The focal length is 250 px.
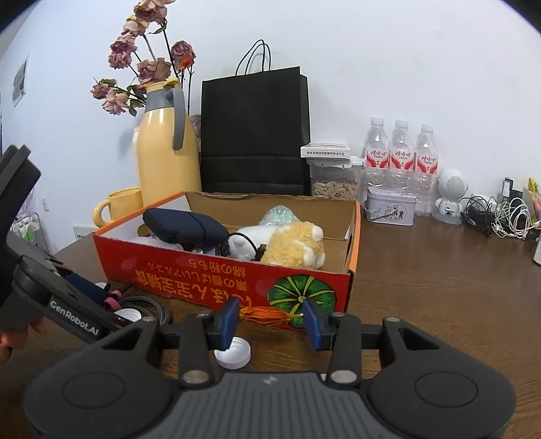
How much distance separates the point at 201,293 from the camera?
0.801 ft

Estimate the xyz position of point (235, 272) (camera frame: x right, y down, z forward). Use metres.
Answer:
(-0.031, 0.024, 0.215)

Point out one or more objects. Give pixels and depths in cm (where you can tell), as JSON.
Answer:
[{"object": "bottles", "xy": [401, 151], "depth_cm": 49.8}, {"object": "dark wooden table", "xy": [439, 286], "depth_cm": 27.3}, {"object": "ribbed cap", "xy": [233, 353]}, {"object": "yellow thermos jug", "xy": [162, 155], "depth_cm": 44.8}, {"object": "black paper bag", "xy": [253, 135], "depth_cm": 52.7}, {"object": "red cardboard box", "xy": [203, 280], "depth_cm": 23.4}]

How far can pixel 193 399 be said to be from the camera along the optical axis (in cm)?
4.7

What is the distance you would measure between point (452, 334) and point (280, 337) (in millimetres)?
179

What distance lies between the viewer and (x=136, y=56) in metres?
0.595

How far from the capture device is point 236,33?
517 mm

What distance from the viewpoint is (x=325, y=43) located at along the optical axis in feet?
1.561

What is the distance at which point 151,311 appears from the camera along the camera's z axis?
242 mm

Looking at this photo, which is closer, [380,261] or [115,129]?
[380,261]

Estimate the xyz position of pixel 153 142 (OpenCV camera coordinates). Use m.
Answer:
(-0.236, -0.203, 0.437)

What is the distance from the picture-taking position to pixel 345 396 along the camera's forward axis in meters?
0.048

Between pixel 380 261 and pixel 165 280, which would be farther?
pixel 380 261

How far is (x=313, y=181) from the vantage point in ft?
1.703

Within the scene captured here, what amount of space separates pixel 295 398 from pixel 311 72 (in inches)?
26.41

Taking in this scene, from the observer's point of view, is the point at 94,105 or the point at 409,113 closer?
the point at 409,113

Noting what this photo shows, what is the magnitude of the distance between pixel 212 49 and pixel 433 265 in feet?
2.503

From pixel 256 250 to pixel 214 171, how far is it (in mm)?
388
